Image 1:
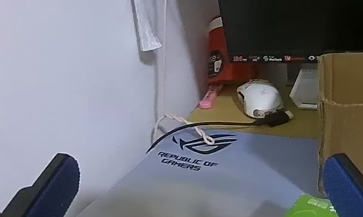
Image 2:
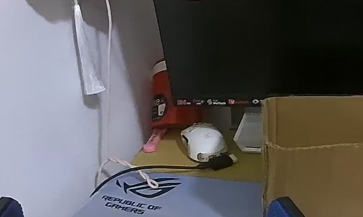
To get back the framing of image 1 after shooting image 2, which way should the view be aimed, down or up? down
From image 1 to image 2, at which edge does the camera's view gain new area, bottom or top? top
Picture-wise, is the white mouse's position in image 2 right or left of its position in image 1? left
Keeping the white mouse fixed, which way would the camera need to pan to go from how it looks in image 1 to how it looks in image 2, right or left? right
